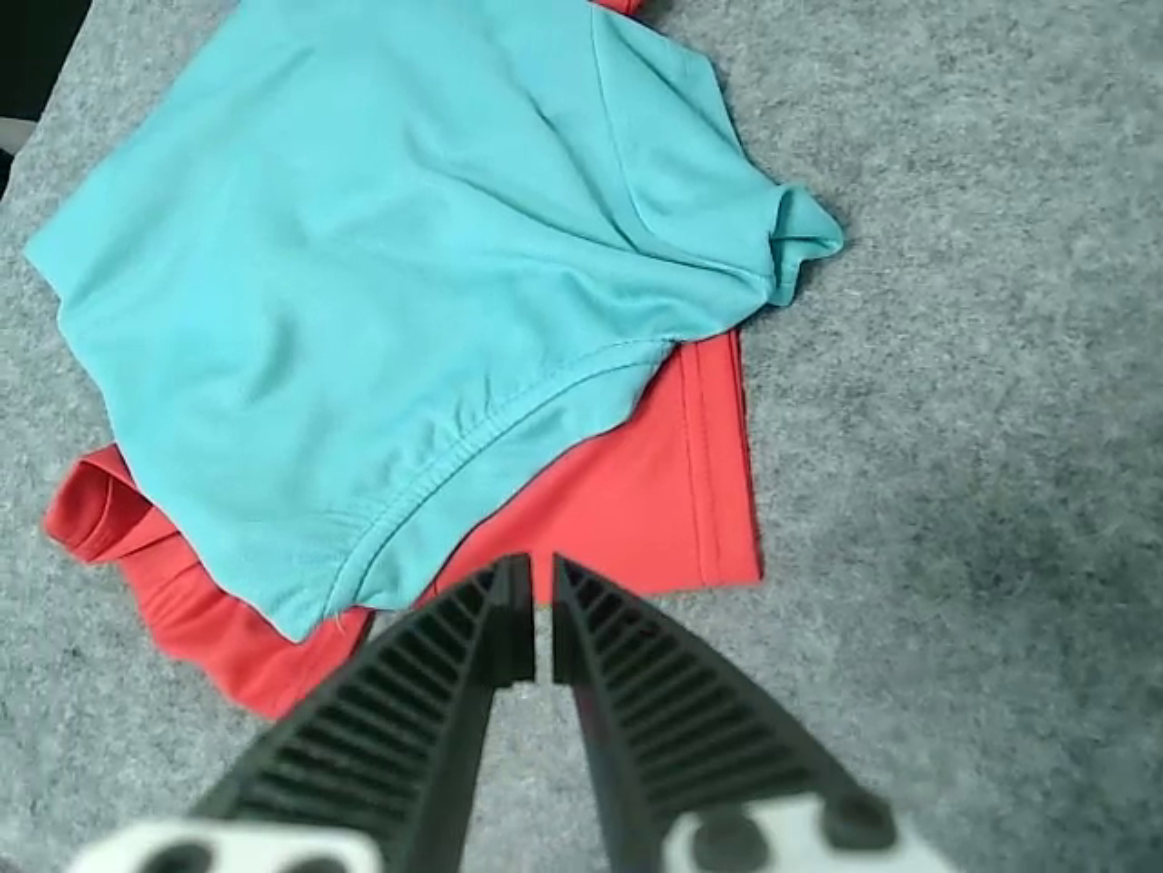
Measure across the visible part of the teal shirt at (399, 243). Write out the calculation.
Physical span ≈ 23.3 cm
Edge pixels: (128, 460), (659, 36)
Span in pixels = √((659 − 128)² + (460 − 36)²) = 680 px
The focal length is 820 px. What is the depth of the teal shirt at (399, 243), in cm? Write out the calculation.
Distance from the camera = focal length × physical span ÷ span in pixels = 820 × 23.3 ÷ 680 = 28.1 cm
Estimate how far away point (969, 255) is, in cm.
25.4
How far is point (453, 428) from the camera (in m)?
0.278
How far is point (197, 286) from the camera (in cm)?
30.9
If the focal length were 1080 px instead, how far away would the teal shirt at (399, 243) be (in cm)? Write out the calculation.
Distance from the camera = focal length × physical span ÷ span in pixels = 1080 × 23.3 ÷ 680 = 37.0 cm
